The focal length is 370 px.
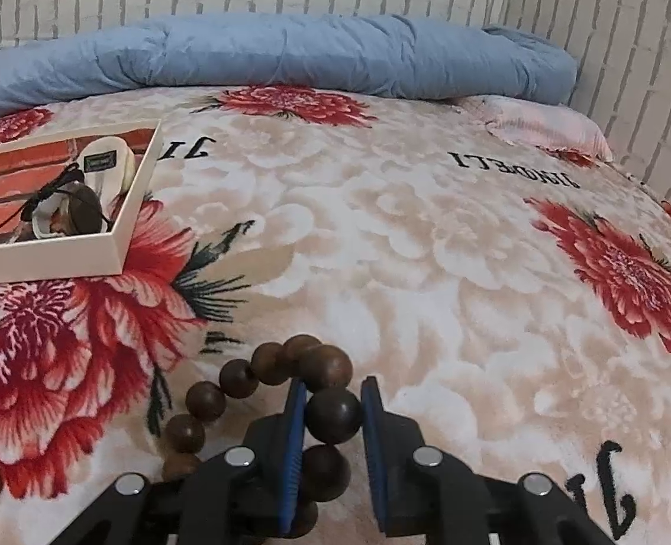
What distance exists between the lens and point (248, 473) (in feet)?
0.23

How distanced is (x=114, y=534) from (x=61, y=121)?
663 millimetres

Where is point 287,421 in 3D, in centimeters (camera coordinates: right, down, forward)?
(-1.2, 3.8, 8.8)

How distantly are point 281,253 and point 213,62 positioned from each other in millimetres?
566

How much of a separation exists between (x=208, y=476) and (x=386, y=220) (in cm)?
26.6

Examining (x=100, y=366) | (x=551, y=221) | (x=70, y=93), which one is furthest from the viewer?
(x=70, y=93)

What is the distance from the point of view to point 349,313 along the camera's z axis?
0.721 feet

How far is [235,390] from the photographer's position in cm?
14.8

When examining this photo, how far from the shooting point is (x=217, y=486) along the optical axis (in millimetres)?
62

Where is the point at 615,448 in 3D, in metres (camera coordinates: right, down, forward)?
(0.177, 0.106, 0.158)

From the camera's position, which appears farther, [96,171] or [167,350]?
[96,171]

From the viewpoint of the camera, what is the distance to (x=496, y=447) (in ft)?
0.52

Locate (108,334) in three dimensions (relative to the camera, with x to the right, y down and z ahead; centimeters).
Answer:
(-13.3, 3.5, 18.1)

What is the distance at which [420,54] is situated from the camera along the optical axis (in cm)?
67.9

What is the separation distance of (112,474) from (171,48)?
29.12 inches

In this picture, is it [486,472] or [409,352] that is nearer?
[486,472]

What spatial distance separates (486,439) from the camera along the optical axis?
0.16m

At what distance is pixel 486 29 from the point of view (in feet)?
2.86

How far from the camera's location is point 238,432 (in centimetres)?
15.5

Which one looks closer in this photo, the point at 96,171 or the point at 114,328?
the point at 114,328

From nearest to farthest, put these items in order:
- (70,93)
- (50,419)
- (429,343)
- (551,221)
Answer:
(50,419) → (429,343) → (551,221) → (70,93)

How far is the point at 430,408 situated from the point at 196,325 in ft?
0.45

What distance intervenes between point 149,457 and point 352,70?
0.74m
